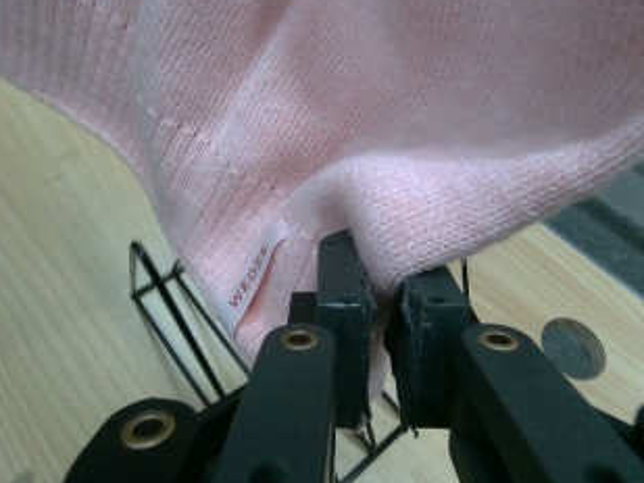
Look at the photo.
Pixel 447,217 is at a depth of nine centimetres.
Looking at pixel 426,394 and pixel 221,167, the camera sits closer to pixel 426,394.
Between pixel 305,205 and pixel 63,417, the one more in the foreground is pixel 305,205.
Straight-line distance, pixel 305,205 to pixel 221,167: three centimetres.
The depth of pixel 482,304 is thirty-five centimetres.
